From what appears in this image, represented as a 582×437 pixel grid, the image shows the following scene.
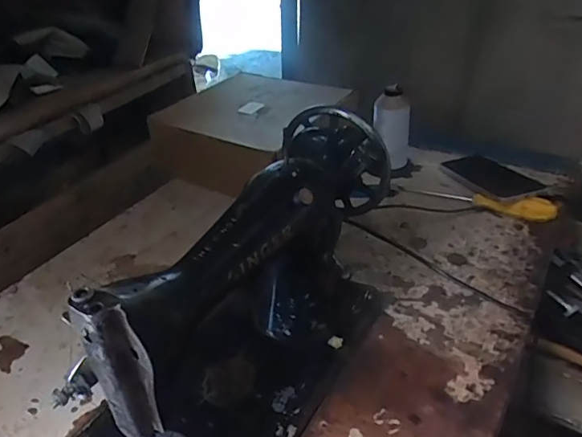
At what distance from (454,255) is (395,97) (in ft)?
0.854

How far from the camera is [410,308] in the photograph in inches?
22.13

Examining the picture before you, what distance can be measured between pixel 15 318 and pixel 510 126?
0.943m

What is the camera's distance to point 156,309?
1.159 feet

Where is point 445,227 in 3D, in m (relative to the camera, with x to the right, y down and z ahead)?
(0.218, 0.013, 0.689)

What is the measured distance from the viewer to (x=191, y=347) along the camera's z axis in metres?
0.476

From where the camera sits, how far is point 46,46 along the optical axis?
80.8 cm

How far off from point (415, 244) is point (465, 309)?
12.9 centimetres

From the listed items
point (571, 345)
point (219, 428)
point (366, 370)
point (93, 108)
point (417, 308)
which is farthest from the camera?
point (93, 108)

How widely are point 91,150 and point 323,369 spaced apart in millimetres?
924

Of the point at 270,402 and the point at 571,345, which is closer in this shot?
the point at 270,402

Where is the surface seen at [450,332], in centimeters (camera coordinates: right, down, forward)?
(17.3, 12.4, 52.9)

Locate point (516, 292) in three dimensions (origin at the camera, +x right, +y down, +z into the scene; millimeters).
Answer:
(263, 87, 569)

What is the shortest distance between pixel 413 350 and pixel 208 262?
25.2cm

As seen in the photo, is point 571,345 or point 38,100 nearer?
point 571,345

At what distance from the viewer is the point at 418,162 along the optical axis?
0.823m

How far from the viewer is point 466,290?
0.576 meters

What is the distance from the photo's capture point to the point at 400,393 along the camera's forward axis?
1.539 ft

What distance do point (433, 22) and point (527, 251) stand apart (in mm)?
500

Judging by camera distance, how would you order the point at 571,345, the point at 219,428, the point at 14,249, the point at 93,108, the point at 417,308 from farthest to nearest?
1. the point at 93,108
2. the point at 14,249
3. the point at 571,345
4. the point at 417,308
5. the point at 219,428

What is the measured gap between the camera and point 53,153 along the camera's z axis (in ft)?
3.829

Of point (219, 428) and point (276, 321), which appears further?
point (276, 321)

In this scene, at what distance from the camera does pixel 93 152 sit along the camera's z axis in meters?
1.193
